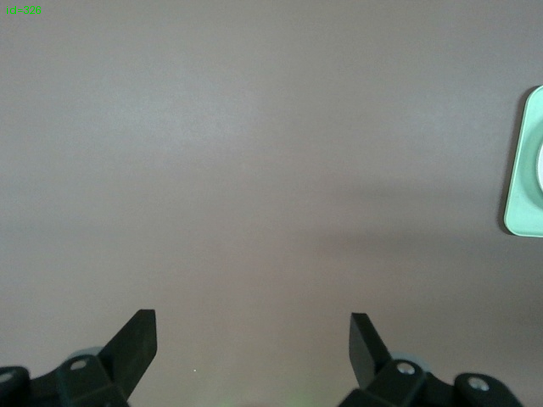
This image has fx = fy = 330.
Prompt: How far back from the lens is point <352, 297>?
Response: 639 mm.

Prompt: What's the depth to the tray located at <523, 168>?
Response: 581 mm.

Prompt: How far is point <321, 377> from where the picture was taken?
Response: 671 mm.

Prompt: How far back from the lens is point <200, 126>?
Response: 593 mm.

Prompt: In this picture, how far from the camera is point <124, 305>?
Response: 659 mm.

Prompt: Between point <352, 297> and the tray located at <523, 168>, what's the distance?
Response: 386 mm.

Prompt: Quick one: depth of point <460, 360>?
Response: 653 mm.

